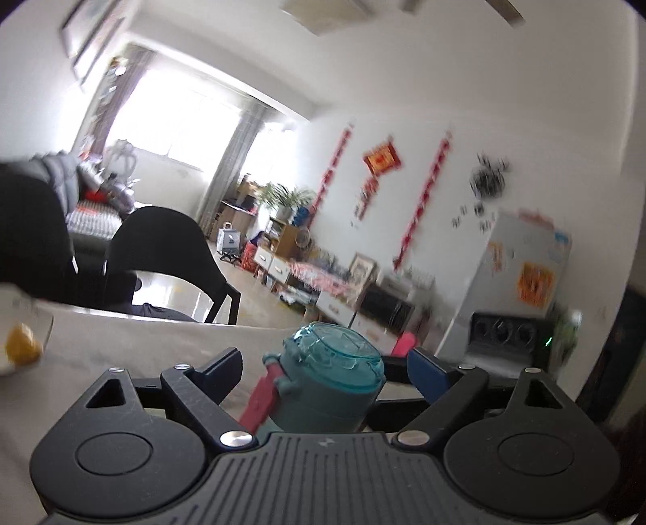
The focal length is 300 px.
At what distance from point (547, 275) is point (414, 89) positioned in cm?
218.8

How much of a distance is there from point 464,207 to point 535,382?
258.5cm

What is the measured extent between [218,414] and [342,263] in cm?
306.9

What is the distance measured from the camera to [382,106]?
3062mm

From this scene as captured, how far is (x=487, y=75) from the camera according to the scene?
5.788ft

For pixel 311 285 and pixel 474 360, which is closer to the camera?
pixel 474 360

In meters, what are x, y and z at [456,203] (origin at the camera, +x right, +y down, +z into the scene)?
(1.094, -0.641, 2.390)

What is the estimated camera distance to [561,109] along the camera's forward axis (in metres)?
1.578

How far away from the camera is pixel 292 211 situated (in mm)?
3620

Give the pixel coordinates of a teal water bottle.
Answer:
(329,388)

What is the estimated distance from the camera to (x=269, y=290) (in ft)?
11.226

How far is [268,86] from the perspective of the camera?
326.3 cm

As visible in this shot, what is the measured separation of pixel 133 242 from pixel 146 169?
374.8cm

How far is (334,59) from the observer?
247.6 centimetres

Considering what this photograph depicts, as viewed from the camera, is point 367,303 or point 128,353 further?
point 367,303

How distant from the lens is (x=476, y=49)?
1.547m

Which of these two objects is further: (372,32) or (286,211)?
(286,211)

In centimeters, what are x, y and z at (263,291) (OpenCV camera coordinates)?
(-74.9, 15.8, 331.7)
